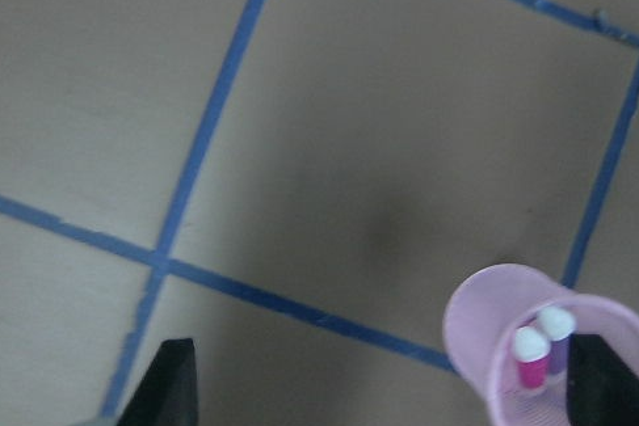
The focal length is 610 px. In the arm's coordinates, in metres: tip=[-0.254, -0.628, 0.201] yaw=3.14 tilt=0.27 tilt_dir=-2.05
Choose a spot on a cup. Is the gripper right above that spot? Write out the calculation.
Cup: at (637, 349)
Spot straight below the gripper: (310, 270)
Gap right in the picture: about 0.144 m
Gap up in the picture: about -0.031 m
Picture right, in the arm's axes = (cos(yaw), sin(yaw)) = (cos(3.14), sin(3.14)) = (-1.000, 0.002)
Picture up, in the arm's axes = (-sin(yaw), cos(yaw)) = (-0.002, -1.000)
Move = gap right * picture right + gap up * picture up = 0.144 * (-1.000, 0.002) + (-0.031) * (-0.002, -1.000) = (-0.144, 0.031) m
Goal = tip + move = (-0.254, -0.628) + (-0.144, 0.031) = (-0.398, -0.597) m
Length of the move = sqrt((-0.144)^2 + 0.031^2) = 0.147 m
Lined up (within 0.02 m)? 0.147 >= 0.02, so no
